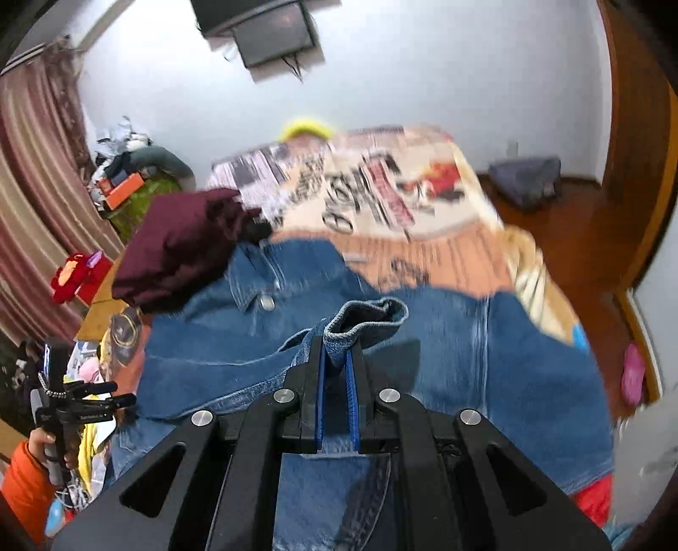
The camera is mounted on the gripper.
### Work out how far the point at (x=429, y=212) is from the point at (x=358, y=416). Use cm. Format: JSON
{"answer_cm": 47.5}

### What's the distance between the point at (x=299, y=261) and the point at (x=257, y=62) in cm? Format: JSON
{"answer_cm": 126.6}

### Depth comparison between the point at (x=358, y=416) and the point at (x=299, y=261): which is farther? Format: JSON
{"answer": "point at (x=299, y=261)"}

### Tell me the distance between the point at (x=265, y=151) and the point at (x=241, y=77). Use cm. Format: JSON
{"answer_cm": 82.2}

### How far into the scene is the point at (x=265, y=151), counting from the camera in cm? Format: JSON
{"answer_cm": 73.1}

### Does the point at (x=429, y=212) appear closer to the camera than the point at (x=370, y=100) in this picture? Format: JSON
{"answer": true}

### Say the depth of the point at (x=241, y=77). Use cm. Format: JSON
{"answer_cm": 104.2}

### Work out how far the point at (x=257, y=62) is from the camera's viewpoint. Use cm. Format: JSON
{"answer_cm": 93.6}

